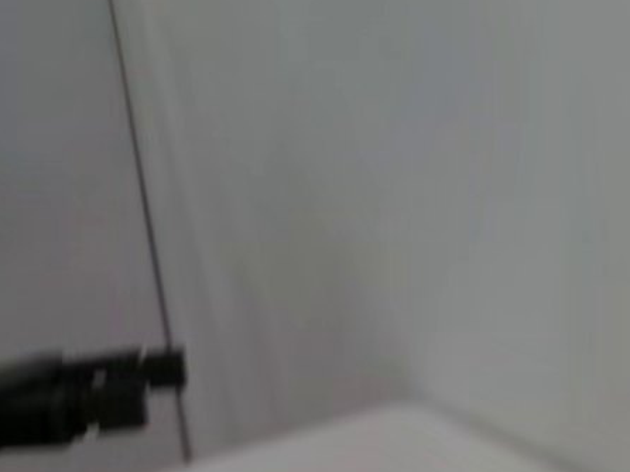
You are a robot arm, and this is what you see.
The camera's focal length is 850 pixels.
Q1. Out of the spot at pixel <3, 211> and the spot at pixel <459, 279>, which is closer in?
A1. The spot at pixel <459, 279>.

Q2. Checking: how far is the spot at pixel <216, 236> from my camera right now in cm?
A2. About 93.1 centimetres.

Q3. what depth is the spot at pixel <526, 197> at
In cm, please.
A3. About 55.7 centimetres.

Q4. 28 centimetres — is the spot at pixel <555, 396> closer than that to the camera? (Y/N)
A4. N.

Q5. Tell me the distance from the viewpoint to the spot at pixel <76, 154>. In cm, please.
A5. About 100.5 centimetres.

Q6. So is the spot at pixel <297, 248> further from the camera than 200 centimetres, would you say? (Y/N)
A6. N.

